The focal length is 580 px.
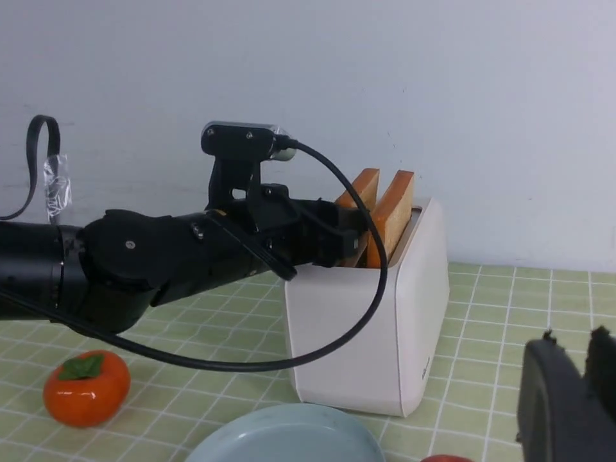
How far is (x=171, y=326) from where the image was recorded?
0.81 meters

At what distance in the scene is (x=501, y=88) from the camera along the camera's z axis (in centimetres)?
75.2

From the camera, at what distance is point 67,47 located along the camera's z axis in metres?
0.99

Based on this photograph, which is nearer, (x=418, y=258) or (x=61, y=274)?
(x=61, y=274)

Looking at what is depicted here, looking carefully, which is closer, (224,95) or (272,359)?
(272,359)

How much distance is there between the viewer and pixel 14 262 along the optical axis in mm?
340

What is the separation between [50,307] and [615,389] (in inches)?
12.82

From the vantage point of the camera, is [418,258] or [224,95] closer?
[418,258]

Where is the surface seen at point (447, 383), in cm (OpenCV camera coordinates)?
(14.9, 16.3, 61.3)

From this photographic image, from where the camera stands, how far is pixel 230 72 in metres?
0.90

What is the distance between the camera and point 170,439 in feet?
1.96

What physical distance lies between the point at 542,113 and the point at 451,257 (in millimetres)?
249

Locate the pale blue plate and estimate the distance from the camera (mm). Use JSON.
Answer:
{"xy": [287, 436], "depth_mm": 572}

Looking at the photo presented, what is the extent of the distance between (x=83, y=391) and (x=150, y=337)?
0.18 metres

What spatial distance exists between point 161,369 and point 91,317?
36.5cm

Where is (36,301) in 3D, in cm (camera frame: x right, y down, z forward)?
(-15.5, 4.0, 34.5)

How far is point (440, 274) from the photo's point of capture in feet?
2.11

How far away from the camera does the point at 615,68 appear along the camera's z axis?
69.1 cm

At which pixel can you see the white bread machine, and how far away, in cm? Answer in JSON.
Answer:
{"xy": [370, 333], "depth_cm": 52.4}
